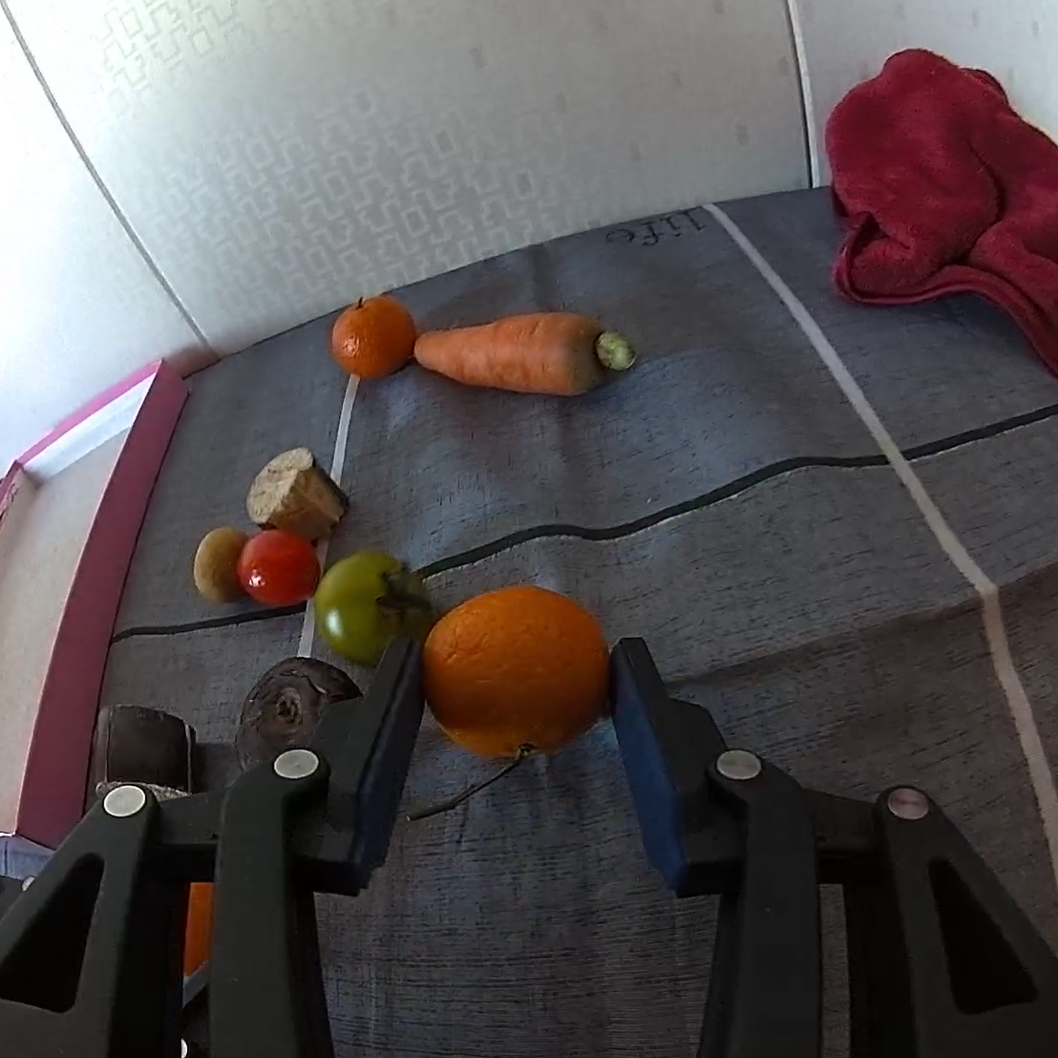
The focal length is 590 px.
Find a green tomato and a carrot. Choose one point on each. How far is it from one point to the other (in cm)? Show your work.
Green tomato: pixel (371, 598), depth ≈ 14.6 cm
Carrot: pixel (536, 352), depth ≈ 20.0 cm
Gap in the image plane ≈ 8.8 cm
Depth gap = 20.0 − 14.6 = 5.4 cm
Distance = √(gap in the image plane² + depth gap²) = √(8.8² + 5.4²) = 10.3 cm
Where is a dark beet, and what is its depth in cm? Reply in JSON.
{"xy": [286, 702], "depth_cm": 14.0}
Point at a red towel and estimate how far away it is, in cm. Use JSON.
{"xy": [955, 193], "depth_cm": 17.1}
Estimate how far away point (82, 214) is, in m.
0.258
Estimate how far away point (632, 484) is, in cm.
17.6
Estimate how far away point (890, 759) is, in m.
0.103
